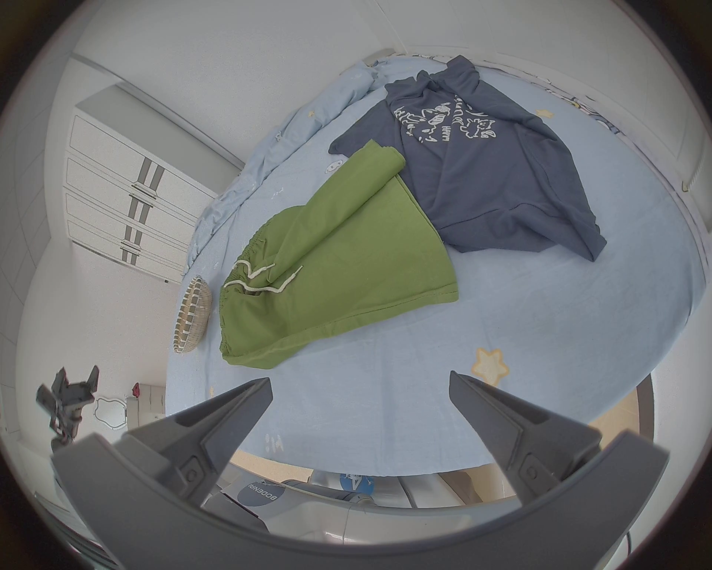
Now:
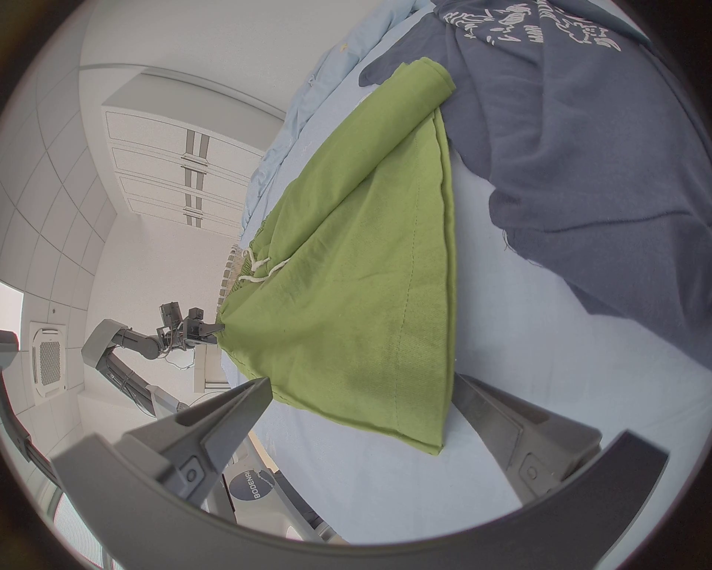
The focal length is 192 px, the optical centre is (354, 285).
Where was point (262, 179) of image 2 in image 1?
[218, 217]
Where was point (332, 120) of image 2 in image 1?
[305, 174]
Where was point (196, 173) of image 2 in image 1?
[143, 204]
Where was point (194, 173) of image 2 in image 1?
[140, 204]
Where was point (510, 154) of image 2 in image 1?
[424, 204]
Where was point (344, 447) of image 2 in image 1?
[364, 373]
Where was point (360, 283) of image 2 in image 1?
[358, 267]
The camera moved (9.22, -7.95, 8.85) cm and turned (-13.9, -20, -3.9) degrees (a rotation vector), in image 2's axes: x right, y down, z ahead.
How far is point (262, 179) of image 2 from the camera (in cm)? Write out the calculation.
Match in image 1: (218, 217)
Lens distortion: too large to triangulate
Estimated depth: about 82.3 cm
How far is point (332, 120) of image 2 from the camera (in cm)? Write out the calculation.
Match in image 1: (305, 174)
Lens distortion: too large to triangulate
Estimated depth: about 32.3 cm
